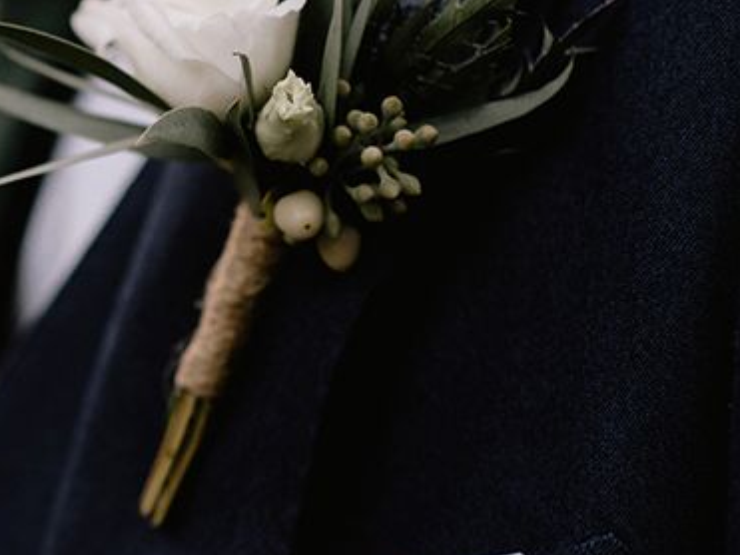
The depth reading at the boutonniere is 49.6 cm.
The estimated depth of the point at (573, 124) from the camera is 50.9 cm.
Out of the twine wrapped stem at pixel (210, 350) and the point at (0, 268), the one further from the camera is the point at (0, 268).
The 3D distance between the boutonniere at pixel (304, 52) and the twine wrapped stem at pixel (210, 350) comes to 7.1 cm.
